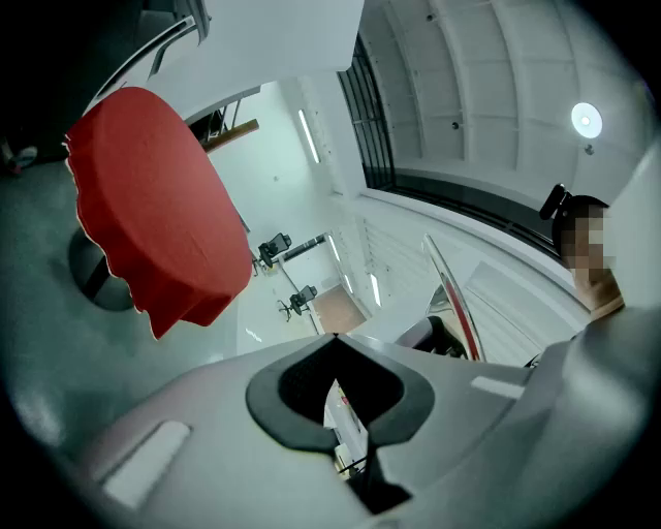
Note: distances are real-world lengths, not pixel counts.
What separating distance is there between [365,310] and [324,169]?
16.400 ft

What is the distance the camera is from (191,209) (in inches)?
17.31

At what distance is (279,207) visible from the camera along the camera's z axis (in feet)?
12.371

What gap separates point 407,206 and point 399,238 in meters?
0.564

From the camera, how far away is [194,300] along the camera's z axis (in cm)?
36.0

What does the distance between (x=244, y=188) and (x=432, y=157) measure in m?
5.424

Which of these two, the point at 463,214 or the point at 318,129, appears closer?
the point at 463,214

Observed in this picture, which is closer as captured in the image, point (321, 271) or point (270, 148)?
point (270, 148)

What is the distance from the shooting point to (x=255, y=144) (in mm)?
2754

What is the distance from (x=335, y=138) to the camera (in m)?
2.334

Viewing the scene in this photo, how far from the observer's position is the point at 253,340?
8.061 feet

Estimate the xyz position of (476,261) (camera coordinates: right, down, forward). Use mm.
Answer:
(1417, 1, 1212)

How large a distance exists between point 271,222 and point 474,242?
414.8 centimetres

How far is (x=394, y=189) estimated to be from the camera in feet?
10.993

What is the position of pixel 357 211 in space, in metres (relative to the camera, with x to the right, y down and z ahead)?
(0.515, -1.027, 3.056)

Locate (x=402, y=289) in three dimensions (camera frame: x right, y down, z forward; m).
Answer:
(1.561, 0.628, 3.291)

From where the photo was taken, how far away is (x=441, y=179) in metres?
3.331

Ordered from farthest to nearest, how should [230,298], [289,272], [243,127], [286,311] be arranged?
[289,272] > [286,311] > [243,127] > [230,298]

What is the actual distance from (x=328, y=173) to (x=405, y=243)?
2686 millimetres

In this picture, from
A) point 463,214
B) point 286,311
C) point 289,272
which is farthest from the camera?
point 289,272

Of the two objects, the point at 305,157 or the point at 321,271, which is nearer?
the point at 305,157

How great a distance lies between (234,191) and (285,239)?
5.567 feet

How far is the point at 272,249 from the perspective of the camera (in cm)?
371.4
